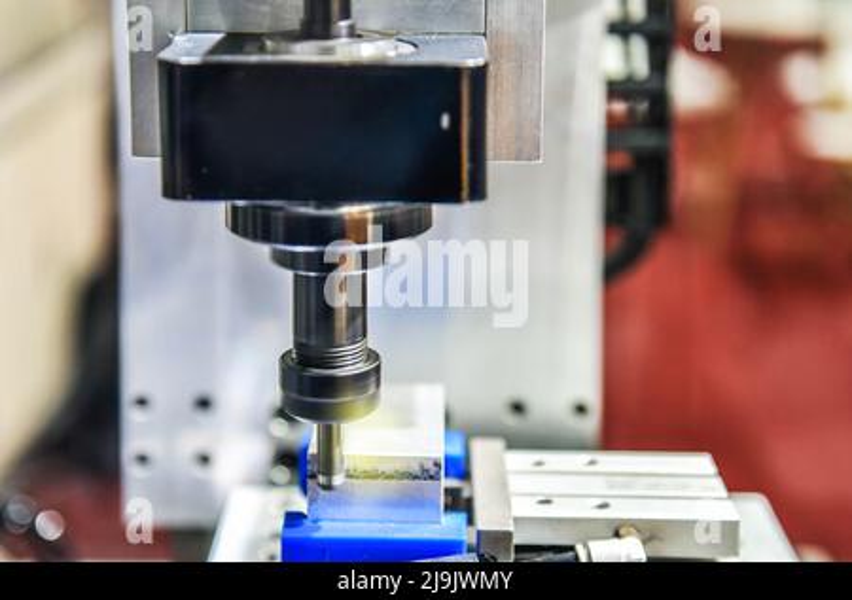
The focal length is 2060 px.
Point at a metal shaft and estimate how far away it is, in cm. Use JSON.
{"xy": [330, 352], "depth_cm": 53.3}
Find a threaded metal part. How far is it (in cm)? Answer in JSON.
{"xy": [332, 356], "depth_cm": 53.4}
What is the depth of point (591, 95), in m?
0.64
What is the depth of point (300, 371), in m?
0.53
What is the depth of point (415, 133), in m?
0.48
